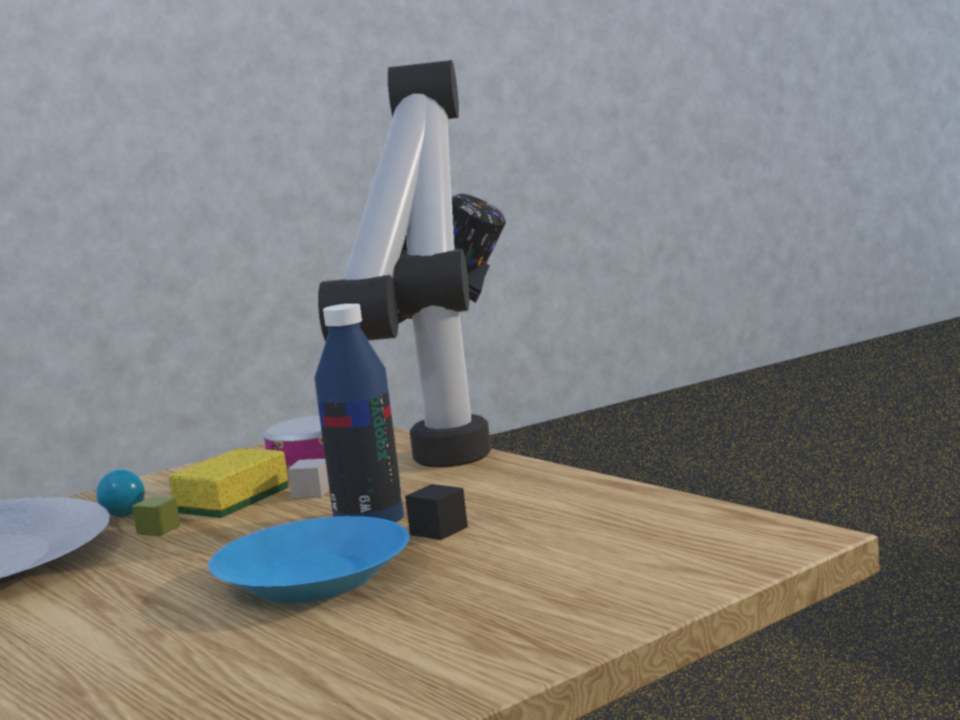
The sponge at <229, 482> is it farther from camera than the spot at pixel <912, 206>?
No
Does the ball at <120, 492> sit beyond the 3 ft mark from the camera?
Yes
what's the gap in depth from the spot at pixel <338, 256> to the spot at pixel <857, 302>
About 3.7 ft
Tell me the distance from the camera to the plate at <309, 557>.
About 3.5 ft
I need to know which of the spot at pixel <265, 481> and the spot at pixel <405, 531> is farther from the camera.
The spot at pixel <265, 481>
